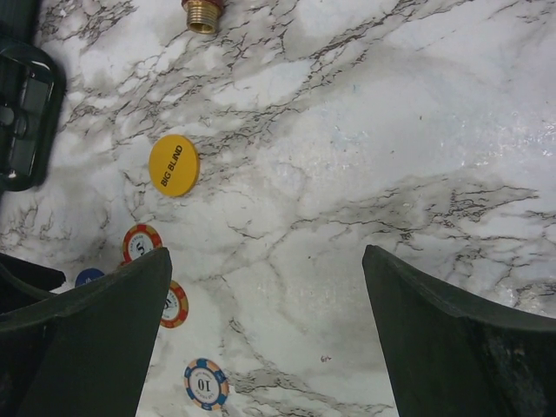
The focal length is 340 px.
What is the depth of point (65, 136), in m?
0.317
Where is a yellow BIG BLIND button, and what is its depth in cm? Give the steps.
Position in the image: (175, 162)
Edge pixels: (174, 135), (174, 196)
Apparent size = 196 - 135 = 61 px
Physical size ≈ 4.7 cm
Distance from the camera = focal length * physical size / apparent size = 340 * 4.7 / 61 = 26.2 cm
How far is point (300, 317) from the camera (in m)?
0.229
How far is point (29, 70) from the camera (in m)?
0.297
